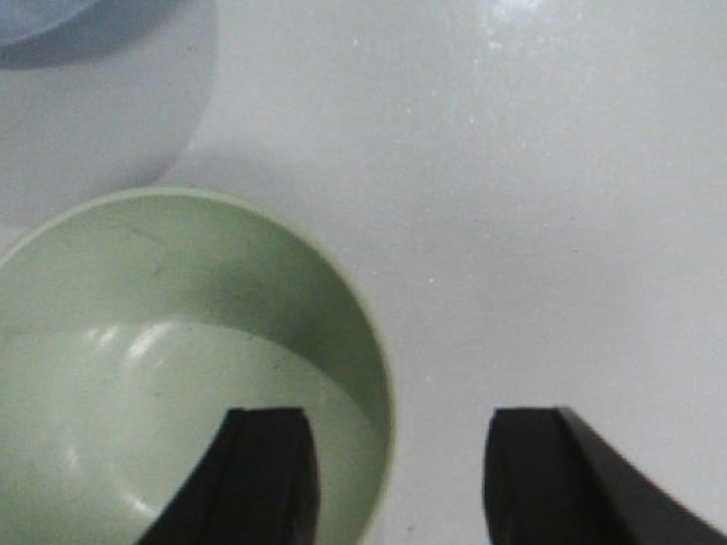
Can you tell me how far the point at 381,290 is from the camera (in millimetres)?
258

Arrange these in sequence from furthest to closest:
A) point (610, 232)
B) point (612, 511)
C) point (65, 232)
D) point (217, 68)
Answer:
point (217, 68) > point (610, 232) > point (65, 232) > point (612, 511)

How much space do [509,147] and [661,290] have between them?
0.07 meters

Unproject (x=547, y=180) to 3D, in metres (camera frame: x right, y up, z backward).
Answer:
(0.067, 0.033, -0.258)

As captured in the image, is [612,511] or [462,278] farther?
[462,278]

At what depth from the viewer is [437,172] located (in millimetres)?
262

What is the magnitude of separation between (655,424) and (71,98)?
0.809ft

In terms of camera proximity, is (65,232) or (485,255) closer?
(65,232)

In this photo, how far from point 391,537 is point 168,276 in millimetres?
117

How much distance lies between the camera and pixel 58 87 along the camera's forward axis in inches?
10.99

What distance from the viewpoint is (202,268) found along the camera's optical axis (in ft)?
0.76

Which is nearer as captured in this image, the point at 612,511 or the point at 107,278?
the point at 612,511

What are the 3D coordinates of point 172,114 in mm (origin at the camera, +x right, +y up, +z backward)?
(-73, 60, -274)

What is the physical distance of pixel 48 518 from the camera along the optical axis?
22.2 cm

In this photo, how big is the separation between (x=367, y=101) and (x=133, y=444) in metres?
0.15

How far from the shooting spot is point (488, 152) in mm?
261

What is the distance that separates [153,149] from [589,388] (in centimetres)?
18.3

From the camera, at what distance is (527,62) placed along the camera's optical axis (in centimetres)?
26.4

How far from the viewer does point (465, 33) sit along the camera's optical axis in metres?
0.27

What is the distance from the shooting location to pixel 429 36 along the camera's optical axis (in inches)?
10.58

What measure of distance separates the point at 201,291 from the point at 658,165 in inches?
6.60

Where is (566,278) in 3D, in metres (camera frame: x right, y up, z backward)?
(0.073, -0.002, -0.253)

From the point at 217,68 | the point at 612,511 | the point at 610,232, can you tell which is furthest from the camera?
the point at 217,68
